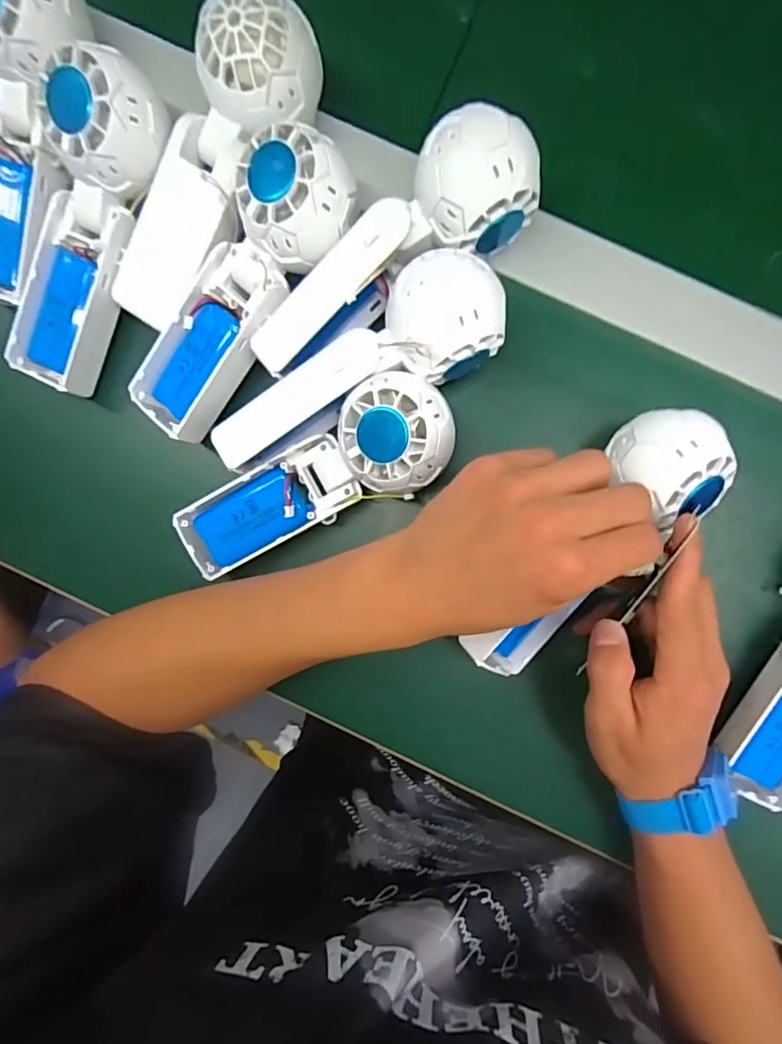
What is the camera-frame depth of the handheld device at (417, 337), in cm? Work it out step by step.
Edge pixels: (224, 464), (497, 276)
Physical size parallel to the image plane: about 18.3 cm
Size in pixels = sqrt((497 - 224)^2 + (464 - 276)^2) = 331 px
Focal length: about 530 px
Distance from the camera = focal length * physical size / size in pixels = 530 * 18.3 / 331 = 29.3 cm
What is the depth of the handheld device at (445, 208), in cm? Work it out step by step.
Edge pixels: (507, 111), (276, 377)
Physical size parallel to the image plane: about 19.1 cm
Size in pixels = sqrt((507 - 276)^2 + (377 - 111)^2) = 352 px
Distance from the camera = focal length * physical size / size in pixels = 530 * 19.1 / 352 = 28.8 cm
